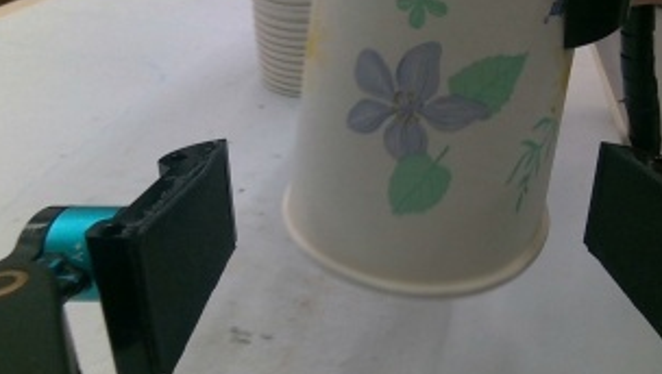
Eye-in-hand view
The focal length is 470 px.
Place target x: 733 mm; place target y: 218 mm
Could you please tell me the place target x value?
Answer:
The place target x value is 733 mm.
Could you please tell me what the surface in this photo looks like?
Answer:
It is a pale, whitish surface with a few dark smudges on it.
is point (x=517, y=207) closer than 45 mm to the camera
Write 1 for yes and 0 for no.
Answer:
0
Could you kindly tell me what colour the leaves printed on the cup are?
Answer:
The leaves printed on the cup are green.
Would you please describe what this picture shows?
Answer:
A cup with a floral pattern is seen between two dark gripper jaws, with what looks like a stack of cups behind it and a pale surface below.
